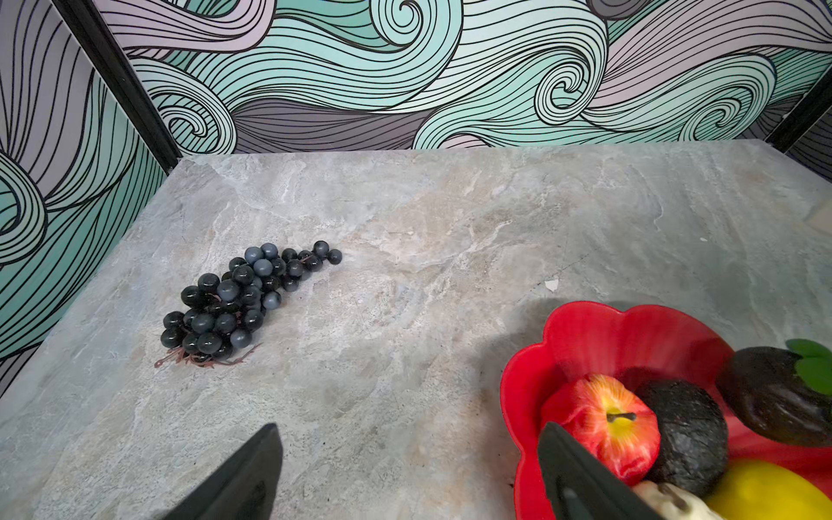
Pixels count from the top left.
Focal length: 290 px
Input: To get the reddish fruit near (608,419) over to the dark round fruit near (171,320), would it have to go right or left in the image?
Output: Left.
Input: Does the dark round fruit near (171,320) have to move farther from or closer to the camera to get to the reddish fruit near (608,419)?
Output: Closer.
Input: Relative to the dark round fruit near (171,320), where is the dark avocado near (691,461) along the camera's left/right, up/down and forward/back axes?
Output: Right 42.3cm, down 7.7cm and back 8.0cm.
